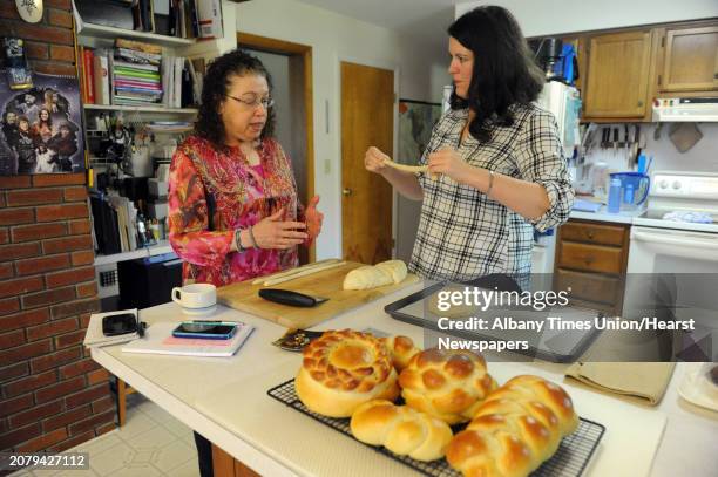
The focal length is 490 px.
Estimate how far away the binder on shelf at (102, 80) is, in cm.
219.7
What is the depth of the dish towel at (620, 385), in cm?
81.9
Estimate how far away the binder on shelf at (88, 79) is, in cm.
217.0
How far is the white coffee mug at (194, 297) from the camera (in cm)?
119.4
